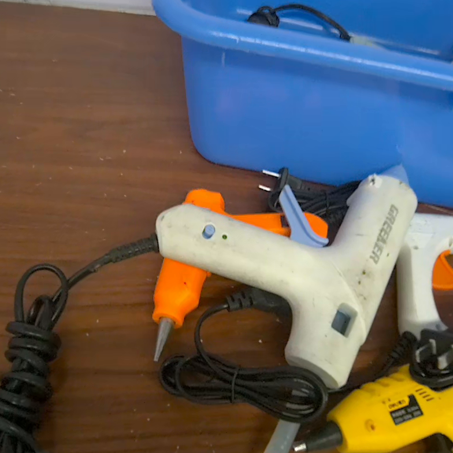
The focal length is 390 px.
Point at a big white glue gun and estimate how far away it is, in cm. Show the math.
Position in the image: (330, 282)
Edges: (197, 206), (382, 292)
Size in the image = √((382 − 197)² + (292 − 206)²) = 204 px
True size ≈ 12.4 cm
Depth = focal length × true size / size in the image = 390 × 12.4 / 204 = 23.7 cm
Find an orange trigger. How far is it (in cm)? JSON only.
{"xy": [446, 279], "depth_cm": 29.0}
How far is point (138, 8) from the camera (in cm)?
48.3
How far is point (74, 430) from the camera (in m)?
0.21
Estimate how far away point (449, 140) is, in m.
0.28
